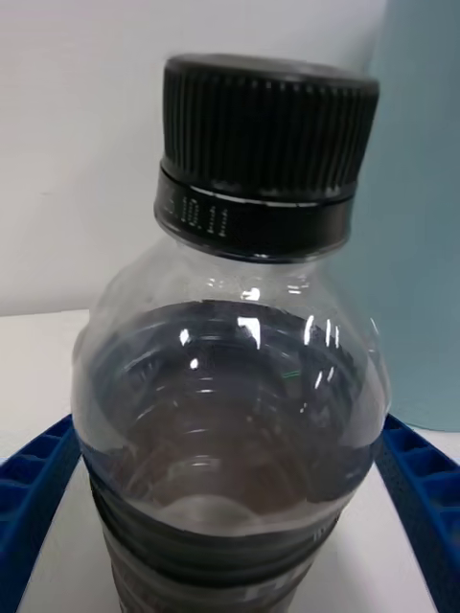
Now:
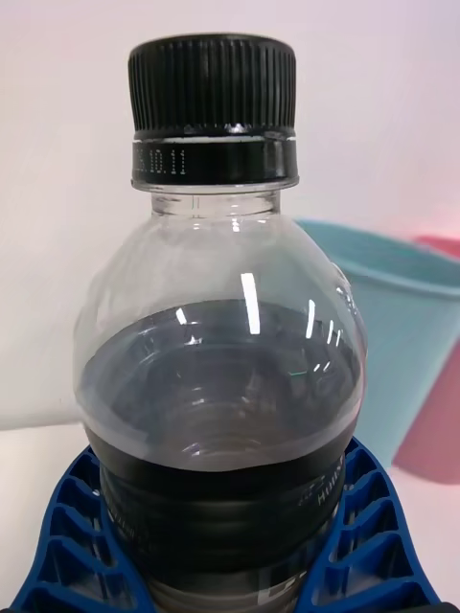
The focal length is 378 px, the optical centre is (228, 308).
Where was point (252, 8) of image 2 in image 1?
out of view
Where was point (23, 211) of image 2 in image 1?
out of view
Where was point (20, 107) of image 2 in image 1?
out of view
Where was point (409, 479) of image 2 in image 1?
out of view
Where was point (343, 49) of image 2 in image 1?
out of view
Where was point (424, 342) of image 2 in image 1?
out of view
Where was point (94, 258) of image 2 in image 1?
[125, 50]
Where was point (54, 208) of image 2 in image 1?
out of view
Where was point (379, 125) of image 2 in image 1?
out of view
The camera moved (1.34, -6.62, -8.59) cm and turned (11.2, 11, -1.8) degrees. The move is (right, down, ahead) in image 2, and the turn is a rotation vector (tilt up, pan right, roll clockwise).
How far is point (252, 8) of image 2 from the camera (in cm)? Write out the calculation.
Match in image 1: out of view, so can't triangulate
Estimated depth ≈ 26.8 cm
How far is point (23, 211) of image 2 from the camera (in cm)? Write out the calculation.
Match in image 1: out of view, so can't triangulate
Estimated depth ≈ 27.8 cm
